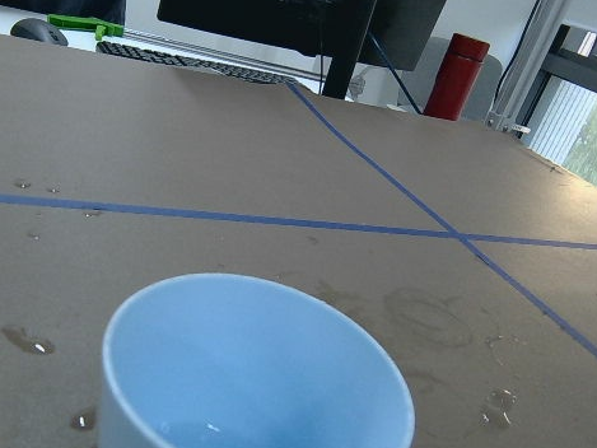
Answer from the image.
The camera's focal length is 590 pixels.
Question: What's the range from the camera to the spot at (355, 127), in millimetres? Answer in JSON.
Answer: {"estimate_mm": 730}

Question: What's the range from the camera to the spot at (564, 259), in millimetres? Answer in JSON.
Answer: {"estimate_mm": 531}

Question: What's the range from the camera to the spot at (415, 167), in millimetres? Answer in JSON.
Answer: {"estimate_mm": 653}

